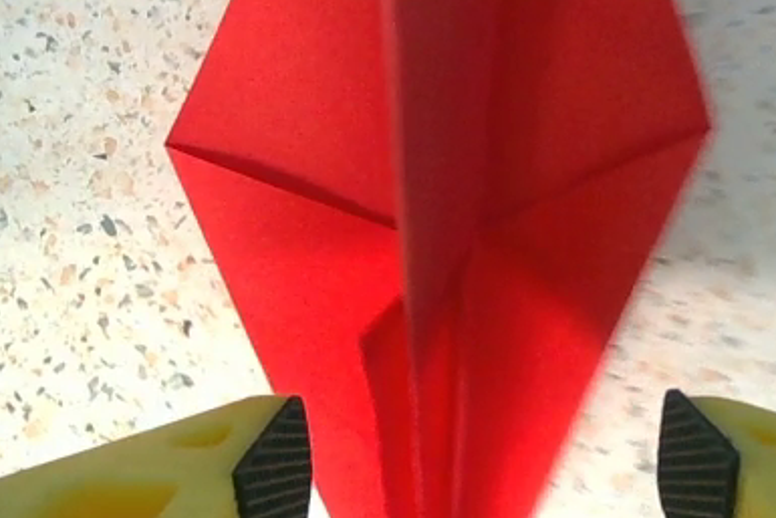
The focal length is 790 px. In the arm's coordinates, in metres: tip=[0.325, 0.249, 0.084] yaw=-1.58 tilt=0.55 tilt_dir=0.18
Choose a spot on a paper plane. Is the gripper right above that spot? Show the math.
Paper plane: at (432, 95)
Going straight down, the gripper lands at: (521, 341)
Gap right in the image ≈ -0.014 m
Gap up in the image ≈ 0.046 m
Image right, in the arm's axes = (cos(yaw), sin(yaw)) = (cos(-1.58), sin(-1.58)) = (-0.009, -1.000)
Image up, in the arm's axes = (-sin(yaw), cos(yaw)) = (1.000, -0.009)
Move = gap right · image right + gap up · image up = -0.014 · (-0.009, -1.000) + 0.046 · (1.000, -0.009) = (0.046, 0.014) m
Target = tip + move = (0.325, 0.249) + (0.046, 0.014) = (0.371, 0.263) m
Distance to move = √(0.046² + 0.014²) = 0.048 m
Lined up (within 0.02 m)? 0.048 ≥ 0.02, so no
